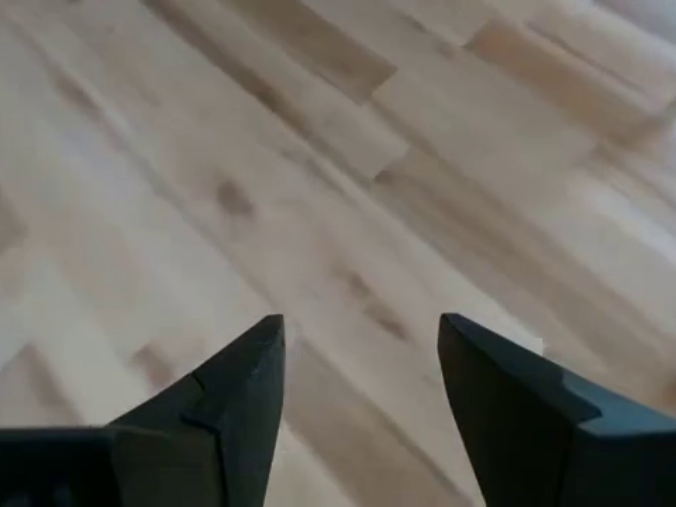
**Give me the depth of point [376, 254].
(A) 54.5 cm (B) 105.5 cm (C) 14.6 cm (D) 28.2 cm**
(D) 28.2 cm

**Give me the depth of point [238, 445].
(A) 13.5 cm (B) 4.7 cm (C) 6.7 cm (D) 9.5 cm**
(C) 6.7 cm

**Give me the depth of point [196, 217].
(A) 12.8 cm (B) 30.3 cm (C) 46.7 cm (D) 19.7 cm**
(B) 30.3 cm

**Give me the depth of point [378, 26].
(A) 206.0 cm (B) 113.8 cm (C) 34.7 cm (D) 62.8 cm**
(C) 34.7 cm

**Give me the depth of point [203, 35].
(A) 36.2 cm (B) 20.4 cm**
(A) 36.2 cm

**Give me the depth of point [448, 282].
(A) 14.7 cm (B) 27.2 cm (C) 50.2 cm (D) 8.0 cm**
(B) 27.2 cm

